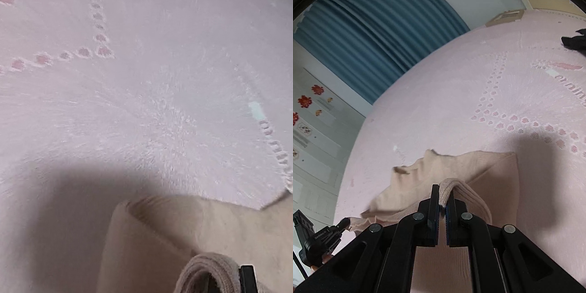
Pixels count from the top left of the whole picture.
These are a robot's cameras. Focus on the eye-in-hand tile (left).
Which of the spot at pixel x=226, y=188 and the spot at pixel x=249, y=103 is at the greater distance from the camera?
The spot at pixel x=249, y=103.

Which of the pink bed @ x=37, y=131 and the spot at pixel x=193, y=60 is at the greater distance from the camera?
The spot at pixel x=193, y=60.

Which of the spot at pixel x=68, y=234 and the spot at pixel x=249, y=9 is at the greater distance from the camera?
The spot at pixel x=249, y=9.

Which of the spot at pixel x=201, y=68 and the spot at pixel x=162, y=92 is at the greater distance from the camera?
The spot at pixel x=201, y=68.

